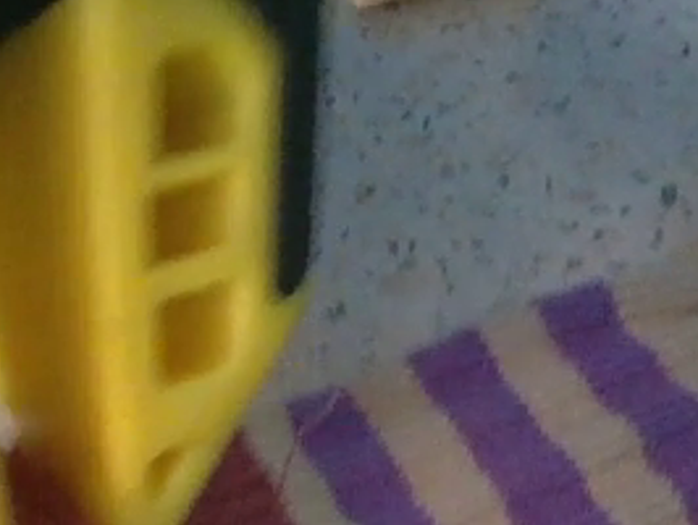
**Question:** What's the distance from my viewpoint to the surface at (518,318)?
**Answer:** 16.3 centimeters

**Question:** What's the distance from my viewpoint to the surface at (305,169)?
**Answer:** 10.9 centimeters

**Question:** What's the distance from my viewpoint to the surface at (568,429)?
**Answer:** 15.3 centimeters

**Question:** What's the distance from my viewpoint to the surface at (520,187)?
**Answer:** 18.7 centimeters

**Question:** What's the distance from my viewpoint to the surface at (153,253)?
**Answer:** 10.4 centimeters

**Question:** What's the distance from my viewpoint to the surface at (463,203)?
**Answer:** 18.6 centimeters

